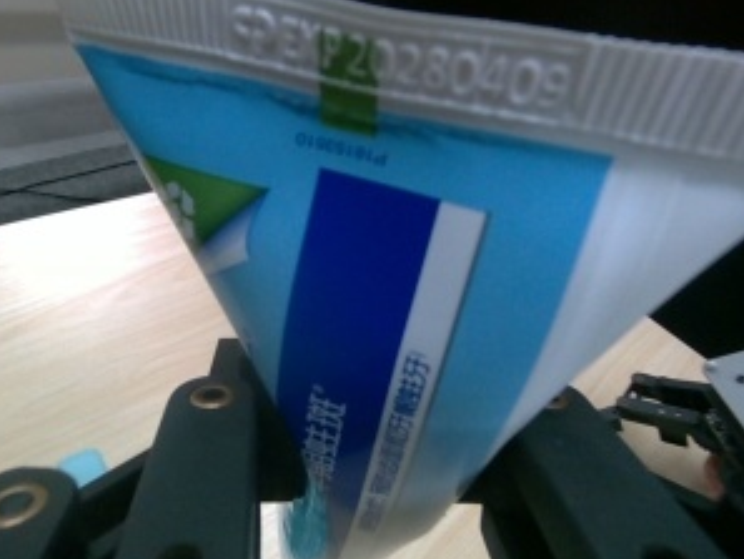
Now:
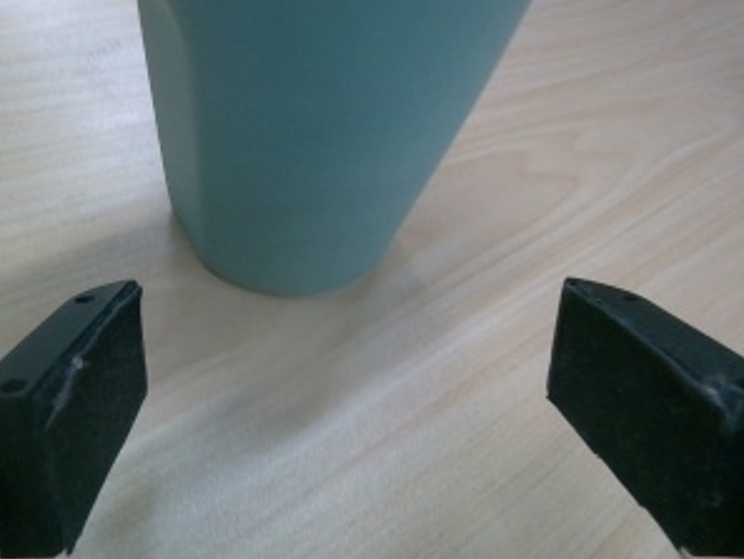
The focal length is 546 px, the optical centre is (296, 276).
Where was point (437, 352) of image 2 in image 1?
out of view
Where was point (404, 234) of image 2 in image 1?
out of view
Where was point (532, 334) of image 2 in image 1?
out of view
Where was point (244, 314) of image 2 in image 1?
out of view
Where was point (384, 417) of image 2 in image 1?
out of view
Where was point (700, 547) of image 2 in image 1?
on the gripper
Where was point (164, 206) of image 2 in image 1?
out of view
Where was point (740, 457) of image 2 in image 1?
on the gripper
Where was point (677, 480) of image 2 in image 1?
on the gripper
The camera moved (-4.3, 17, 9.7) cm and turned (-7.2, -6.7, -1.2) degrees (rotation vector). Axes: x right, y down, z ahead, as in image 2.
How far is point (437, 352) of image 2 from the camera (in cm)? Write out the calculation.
Match in image 1: out of view, so can't triangulate
Depth ~ 15.8 cm
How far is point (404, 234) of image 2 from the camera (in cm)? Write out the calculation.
Match in image 1: out of view, so can't triangulate
Depth ~ 18.5 cm
